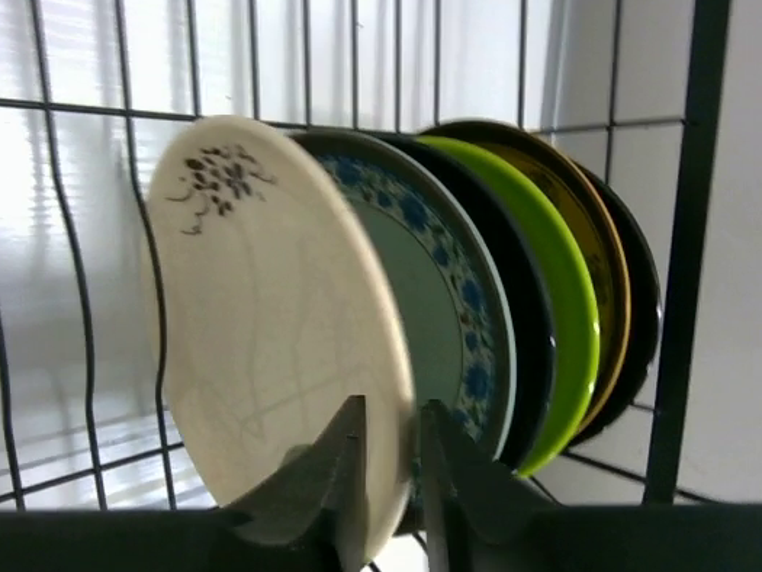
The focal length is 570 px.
Is the claim 'the green plate at (562, 263) is not on the right side of the photo' correct?
a. no
b. yes
=> a
With the camera turning rightward, would whatever is at the centre of the current view leave the shot earlier or later than the green plate at (562, 263)?
a. earlier
b. later
=> a
